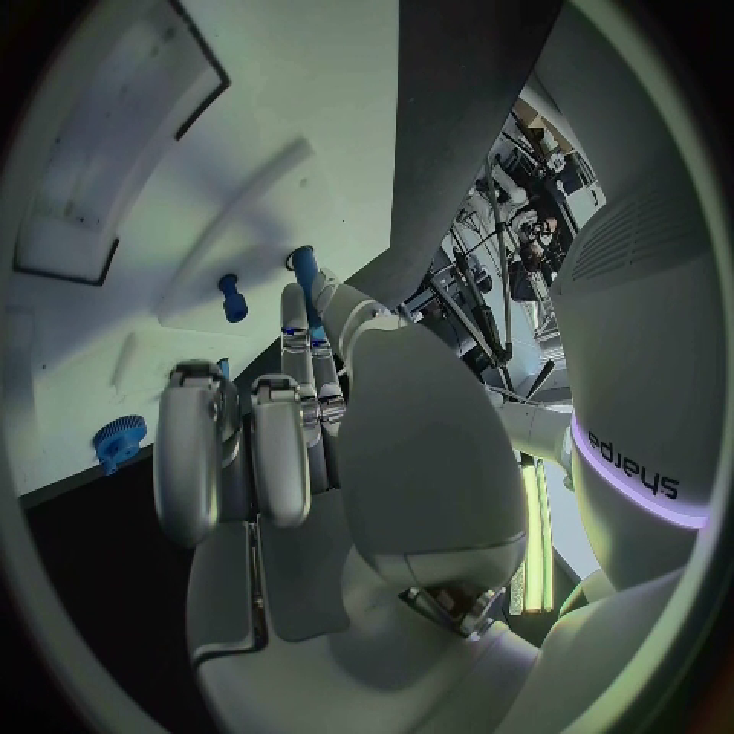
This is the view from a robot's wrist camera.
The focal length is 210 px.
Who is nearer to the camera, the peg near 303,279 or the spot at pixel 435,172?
The peg near 303,279
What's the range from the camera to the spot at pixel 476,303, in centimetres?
64.2 cm
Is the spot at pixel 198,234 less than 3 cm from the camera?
No
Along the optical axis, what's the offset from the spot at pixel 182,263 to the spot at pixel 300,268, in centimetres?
4.7 cm
